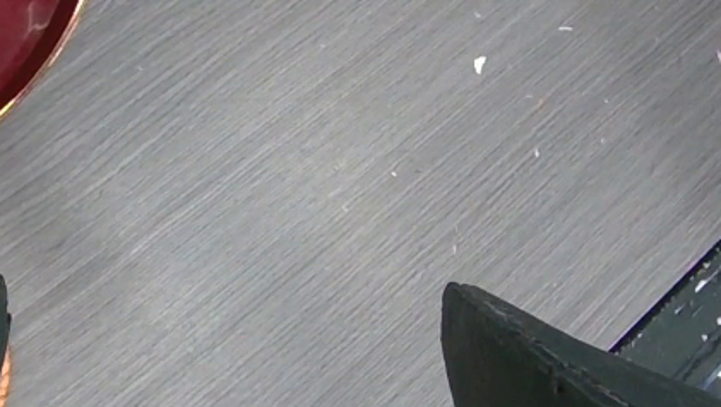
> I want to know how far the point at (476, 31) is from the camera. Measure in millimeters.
~432mm
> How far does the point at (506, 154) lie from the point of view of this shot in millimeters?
~443mm
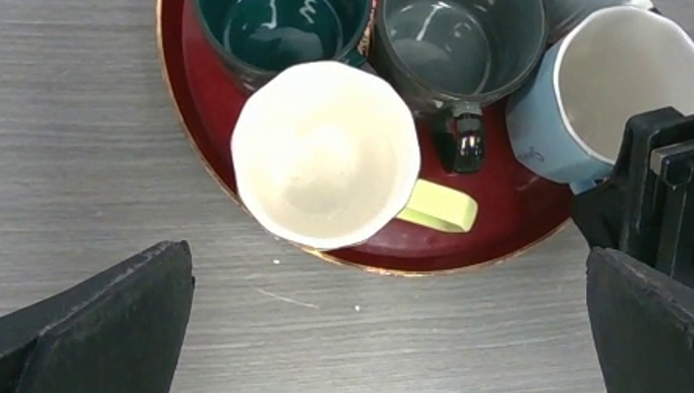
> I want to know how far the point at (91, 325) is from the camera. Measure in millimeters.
~106mm
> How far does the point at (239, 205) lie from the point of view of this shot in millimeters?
~393mm
